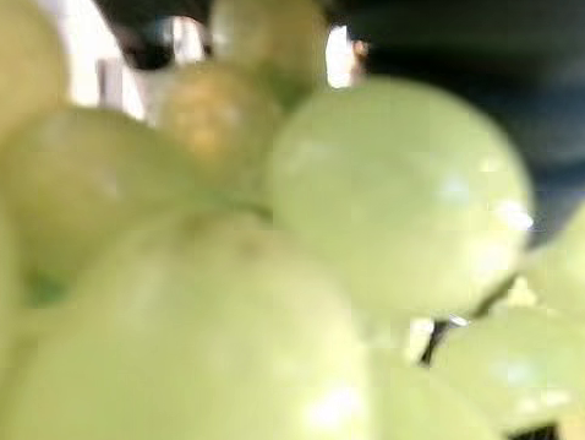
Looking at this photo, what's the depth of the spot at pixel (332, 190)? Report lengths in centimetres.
6.2
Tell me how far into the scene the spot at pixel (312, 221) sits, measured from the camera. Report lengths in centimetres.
6.2
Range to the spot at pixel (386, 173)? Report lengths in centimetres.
5.8
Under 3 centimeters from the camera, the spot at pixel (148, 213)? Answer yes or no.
No
